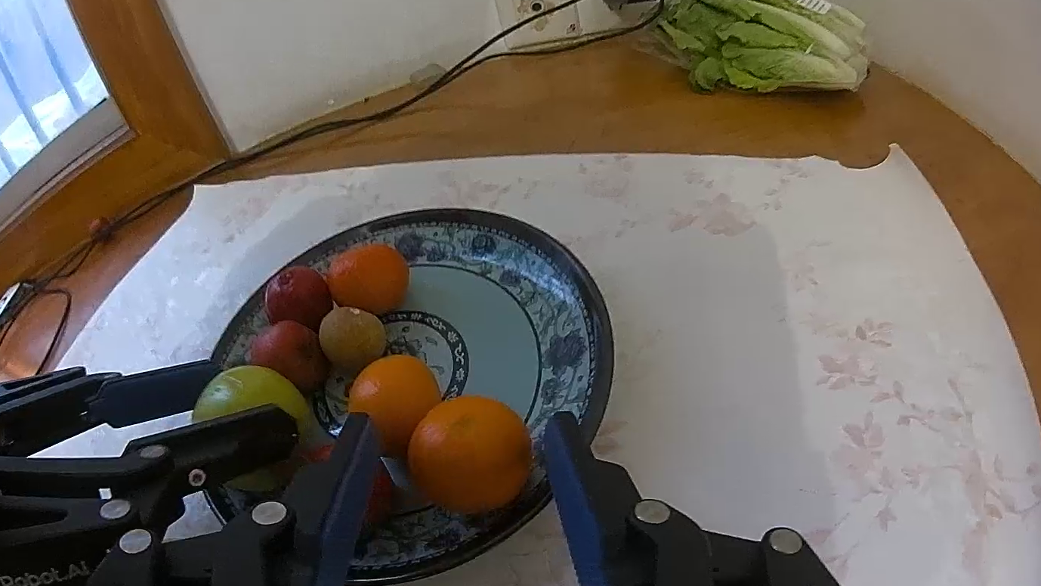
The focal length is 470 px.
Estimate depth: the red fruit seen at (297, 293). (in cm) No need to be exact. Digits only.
19

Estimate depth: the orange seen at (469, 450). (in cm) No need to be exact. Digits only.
12

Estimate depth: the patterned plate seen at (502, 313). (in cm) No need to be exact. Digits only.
19

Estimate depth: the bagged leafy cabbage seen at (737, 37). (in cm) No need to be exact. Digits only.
29

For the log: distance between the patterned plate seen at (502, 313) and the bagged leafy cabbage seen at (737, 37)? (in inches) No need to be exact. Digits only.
13

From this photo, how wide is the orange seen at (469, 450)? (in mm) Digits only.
35

